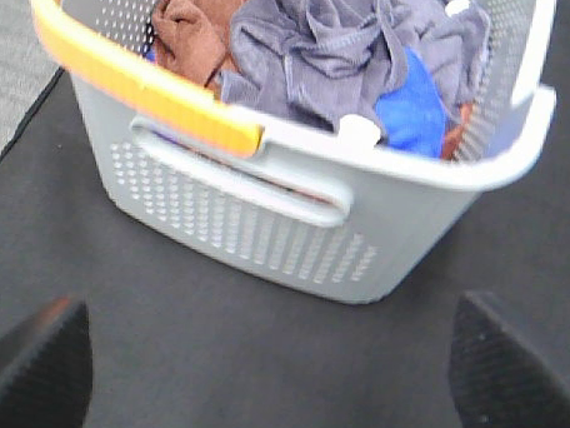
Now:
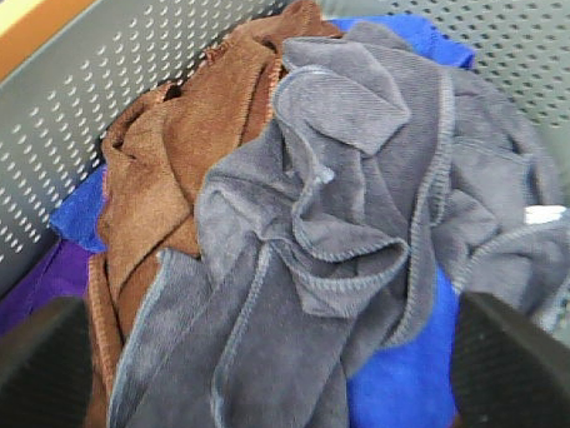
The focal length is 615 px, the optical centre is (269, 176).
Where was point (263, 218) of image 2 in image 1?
[278, 38]
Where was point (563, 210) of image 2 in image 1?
[469, 2]
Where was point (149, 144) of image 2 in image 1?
[186, 7]
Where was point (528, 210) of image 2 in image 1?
[446, 9]
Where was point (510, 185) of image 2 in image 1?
[430, 0]
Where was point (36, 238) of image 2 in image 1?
hidden
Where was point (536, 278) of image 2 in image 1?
[467, 41]
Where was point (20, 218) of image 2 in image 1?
hidden
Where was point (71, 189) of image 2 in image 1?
hidden
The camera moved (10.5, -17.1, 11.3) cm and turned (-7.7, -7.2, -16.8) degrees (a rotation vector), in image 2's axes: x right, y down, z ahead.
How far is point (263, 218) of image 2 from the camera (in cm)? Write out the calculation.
Match in image 1: (278, 38)
Lens distortion: small
With the camera's turn undone = (278, 38) rotated by (7.7, 7.2, 16.8) degrees = (411, -33)
Disparity in y = -33 - 218 = -251 px
Pixels from centre = -33 - 176 = -209 px
Depth = (focal length * move down - pixels from centre * move ahead) / disparity = (615 * (-17.1) - (-209) * 11.3) / (-251) = (-10516.5 - (-2361.7)) / (-251) = -8154.8 / (-251) = 32.5 cm
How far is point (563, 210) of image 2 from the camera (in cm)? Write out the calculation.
Match in image 1: (469, 2)
Lens distortion: small
With the camera's turn undone = (469, 2) rotated by (7.7, 7.2, 16.8) degrees = (629, -18)
Disparity in y = -18 - 210 = -228 px
Pixels from centre = -18 - 176 = -194 px
Depth = (focal length * move down - pixels from centre * move ahead) / disparity = (615 * (-17.1) - (-194) * 11.3) / (-228) = (-10516.5 - (-2192.2)) / (-228) = -8324.3 / (-228) = 36.5 cm
